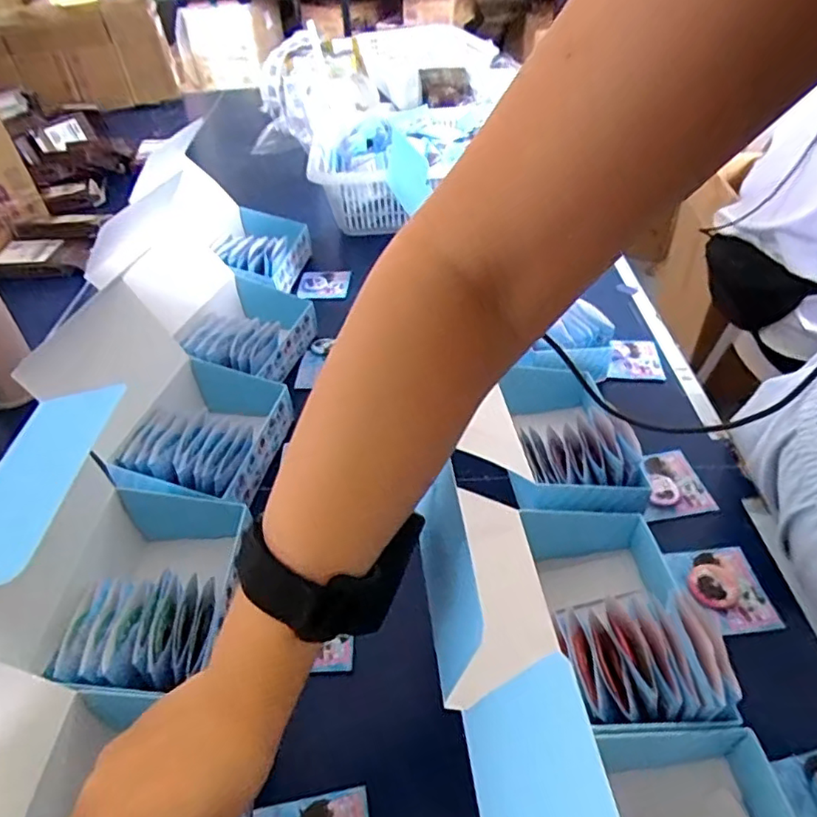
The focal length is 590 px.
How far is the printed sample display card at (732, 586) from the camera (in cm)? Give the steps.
Endpoints: (665, 555), (785, 627)
True span ≈ 10.5 cm
Apparent span = √((785 − 665)² + (627 − 555)²) = 140 px
Depth = focal length × true span ÷ apparent span = 590 × 10.5 ÷ 140 = 44.2 cm
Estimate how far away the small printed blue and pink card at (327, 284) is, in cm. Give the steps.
Endpoints: (297, 286), (349, 286)
True span ≈ 7.0 cm
Apparent span = 349 − 297 = 52 px
Depth = focal length × true span ÷ apparent span = 590 × 7.0 ÷ 52 = 79.4 cm
